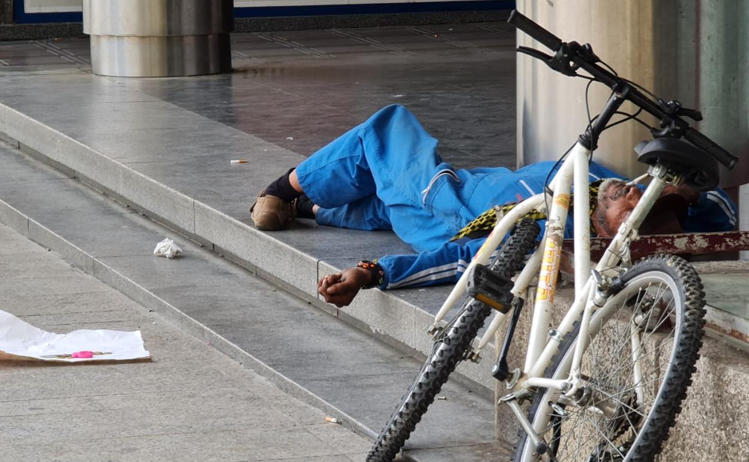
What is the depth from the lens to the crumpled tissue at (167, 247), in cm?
1182.1
